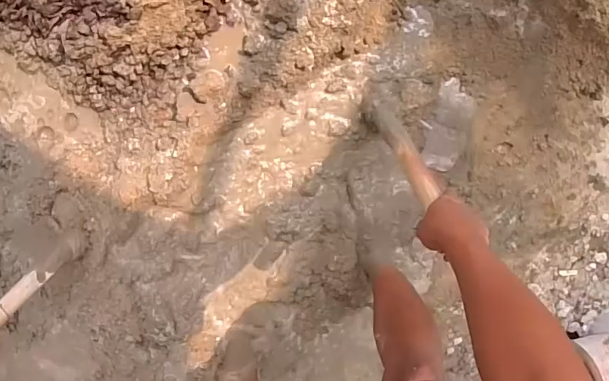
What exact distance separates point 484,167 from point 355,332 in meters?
0.480

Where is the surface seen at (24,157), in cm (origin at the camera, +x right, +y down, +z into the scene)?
(-61.1, -10.0, 88.8)

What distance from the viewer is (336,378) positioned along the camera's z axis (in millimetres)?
1061

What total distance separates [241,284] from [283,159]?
0.283m

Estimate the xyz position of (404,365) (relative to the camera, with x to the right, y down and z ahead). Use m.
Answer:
(0.138, 0.242, 0.607)

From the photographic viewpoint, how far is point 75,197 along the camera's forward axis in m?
0.891

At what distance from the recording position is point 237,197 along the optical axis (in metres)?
0.940

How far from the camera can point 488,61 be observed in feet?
3.073

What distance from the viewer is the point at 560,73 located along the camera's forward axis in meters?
0.876

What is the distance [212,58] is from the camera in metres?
0.842

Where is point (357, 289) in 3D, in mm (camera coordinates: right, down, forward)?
(112, 211, 977)

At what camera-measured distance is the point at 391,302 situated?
75.6 cm

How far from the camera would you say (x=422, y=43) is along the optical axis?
0.972 metres

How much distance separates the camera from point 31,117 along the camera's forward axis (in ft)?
2.858
